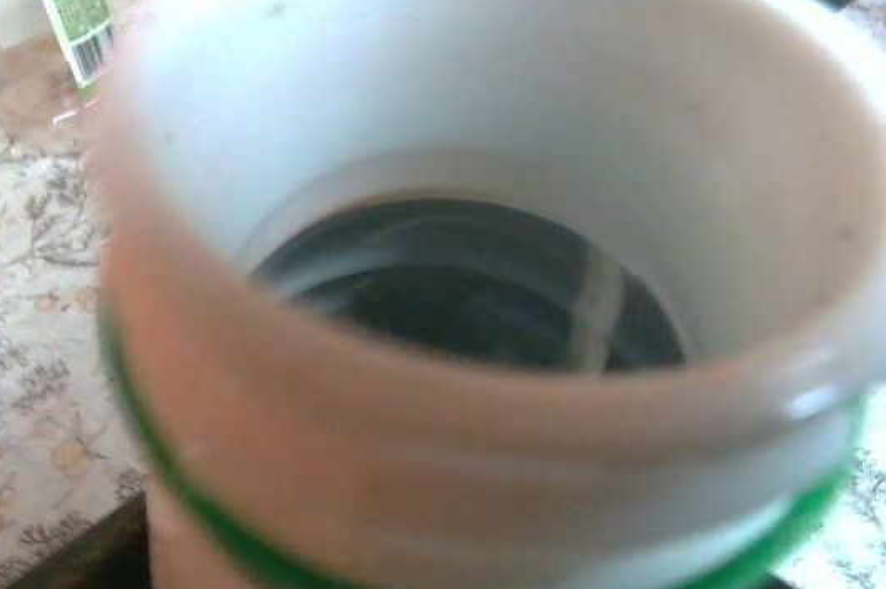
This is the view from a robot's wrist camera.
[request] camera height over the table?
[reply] 21.5 cm
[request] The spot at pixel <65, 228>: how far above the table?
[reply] 0.0 cm
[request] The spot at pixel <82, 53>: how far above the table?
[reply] 5.0 cm
